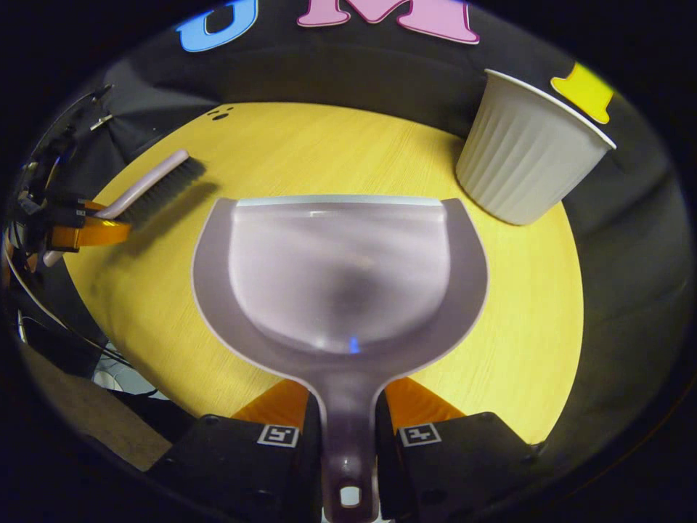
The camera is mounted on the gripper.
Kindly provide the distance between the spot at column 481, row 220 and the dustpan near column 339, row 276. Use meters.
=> ~0.237 metres
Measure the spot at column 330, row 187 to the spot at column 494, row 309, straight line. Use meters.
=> ~0.267 metres
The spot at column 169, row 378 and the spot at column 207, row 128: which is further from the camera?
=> The spot at column 207, row 128
